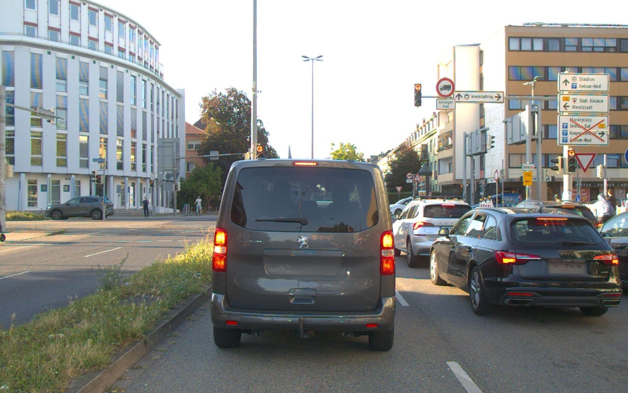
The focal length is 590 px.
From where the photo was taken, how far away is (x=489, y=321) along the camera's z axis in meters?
7.50

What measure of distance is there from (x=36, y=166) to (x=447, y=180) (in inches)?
1739

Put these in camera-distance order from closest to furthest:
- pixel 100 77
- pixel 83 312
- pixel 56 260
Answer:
pixel 83 312 < pixel 56 260 < pixel 100 77

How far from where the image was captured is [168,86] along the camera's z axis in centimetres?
7819

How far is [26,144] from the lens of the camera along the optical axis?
57147 millimetres

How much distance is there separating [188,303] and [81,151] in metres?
57.9

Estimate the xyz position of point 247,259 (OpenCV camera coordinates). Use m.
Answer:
(-0.62, 0.56, 5.55)

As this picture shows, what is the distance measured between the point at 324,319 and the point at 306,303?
0.24m

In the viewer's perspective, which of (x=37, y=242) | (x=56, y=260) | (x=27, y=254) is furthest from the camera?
(x=37, y=242)

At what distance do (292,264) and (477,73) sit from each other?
65682 mm

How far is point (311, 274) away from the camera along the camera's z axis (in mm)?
5549

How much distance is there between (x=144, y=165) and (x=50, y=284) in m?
62.3

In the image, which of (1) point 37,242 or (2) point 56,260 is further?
(1) point 37,242

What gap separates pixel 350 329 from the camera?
5555 millimetres

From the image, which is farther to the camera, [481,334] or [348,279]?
[481,334]

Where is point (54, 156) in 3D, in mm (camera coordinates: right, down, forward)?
(-25714, -3759, 58925)

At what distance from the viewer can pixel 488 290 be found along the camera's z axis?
7796 mm

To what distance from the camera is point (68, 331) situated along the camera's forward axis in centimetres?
600

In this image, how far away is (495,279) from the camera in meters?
7.46

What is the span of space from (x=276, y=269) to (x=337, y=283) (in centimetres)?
59

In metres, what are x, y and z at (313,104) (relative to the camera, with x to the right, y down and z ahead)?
(-0.04, -8.34, 56.25)

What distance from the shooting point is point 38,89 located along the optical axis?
2285 inches
